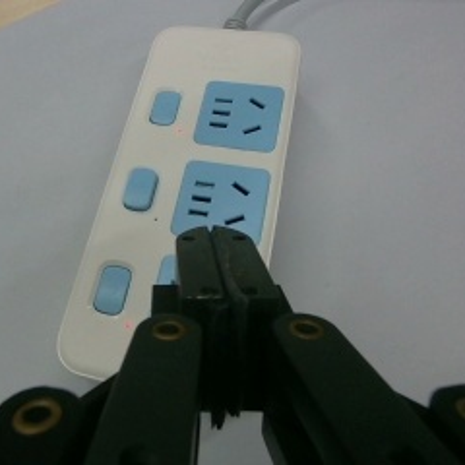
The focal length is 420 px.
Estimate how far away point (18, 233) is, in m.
0.203
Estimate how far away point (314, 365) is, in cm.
6.3
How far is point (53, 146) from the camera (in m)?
0.222
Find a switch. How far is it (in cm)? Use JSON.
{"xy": [111, 289], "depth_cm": 15.6}
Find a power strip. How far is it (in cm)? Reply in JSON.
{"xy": [192, 175], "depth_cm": 17.0}
